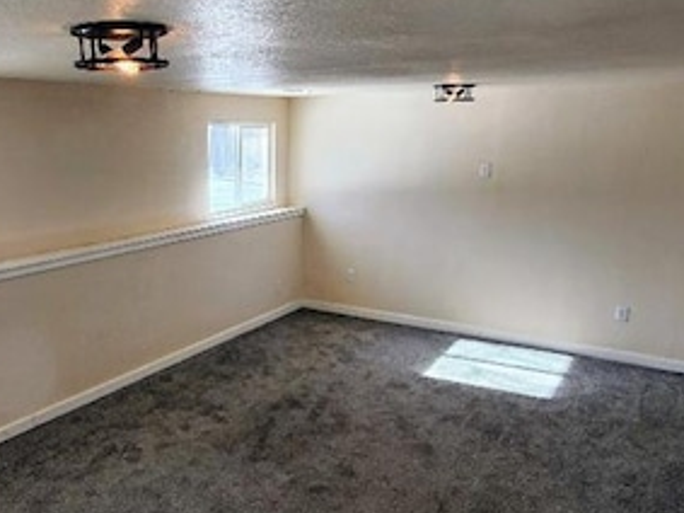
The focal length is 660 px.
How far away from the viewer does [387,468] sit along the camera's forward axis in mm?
3653

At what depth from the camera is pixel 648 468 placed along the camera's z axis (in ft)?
12.6

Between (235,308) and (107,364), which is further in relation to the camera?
(235,308)

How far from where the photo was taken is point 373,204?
6.15 metres

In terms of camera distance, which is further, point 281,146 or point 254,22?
point 281,146

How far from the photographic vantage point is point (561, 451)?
3.98 meters

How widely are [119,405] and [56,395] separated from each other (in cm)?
42

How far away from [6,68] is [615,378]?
4482mm

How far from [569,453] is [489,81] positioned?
90.1 inches

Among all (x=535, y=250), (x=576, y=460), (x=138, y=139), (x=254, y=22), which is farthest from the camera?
(x=535, y=250)

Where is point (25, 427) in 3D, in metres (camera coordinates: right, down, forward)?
(-1.89, 1.01, 3.71)

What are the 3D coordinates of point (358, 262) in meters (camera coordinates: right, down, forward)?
(0.10, 0.05, 6.31)

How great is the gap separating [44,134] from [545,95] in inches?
145

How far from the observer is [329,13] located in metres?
1.68

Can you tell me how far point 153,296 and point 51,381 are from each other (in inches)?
40.0

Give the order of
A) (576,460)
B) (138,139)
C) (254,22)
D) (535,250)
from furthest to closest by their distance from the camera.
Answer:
(535,250) → (138,139) → (576,460) → (254,22)

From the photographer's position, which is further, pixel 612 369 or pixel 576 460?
pixel 612 369

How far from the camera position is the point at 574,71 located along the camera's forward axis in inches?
147

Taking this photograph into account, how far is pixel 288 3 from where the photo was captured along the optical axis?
153 cm

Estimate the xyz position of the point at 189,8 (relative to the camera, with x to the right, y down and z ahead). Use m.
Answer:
(-0.38, -0.60, 1.56)

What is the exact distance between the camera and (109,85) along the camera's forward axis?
415cm

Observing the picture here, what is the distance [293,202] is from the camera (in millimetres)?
6476

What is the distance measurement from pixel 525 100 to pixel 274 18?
4.04 metres
